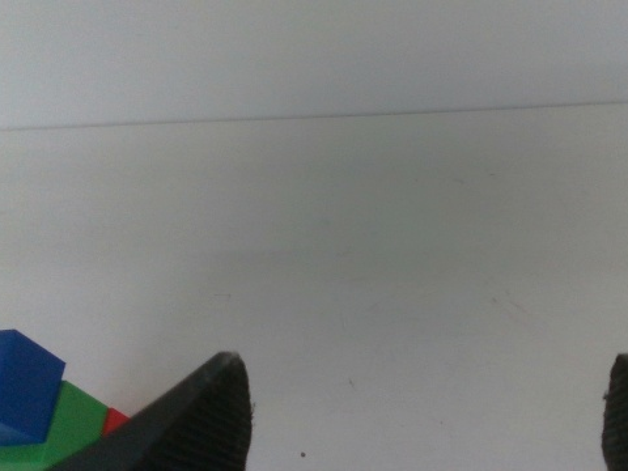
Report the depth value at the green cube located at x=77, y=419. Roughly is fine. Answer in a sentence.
The camera is separated from the green cube located at x=77, y=419 by 367 millimeters.
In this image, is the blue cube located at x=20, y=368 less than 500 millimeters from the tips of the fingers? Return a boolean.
true
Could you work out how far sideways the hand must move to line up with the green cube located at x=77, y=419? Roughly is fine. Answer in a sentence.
Relative to the jaws, the side-to-side position of the green cube located at x=77, y=419 is 202 millimeters to the left.
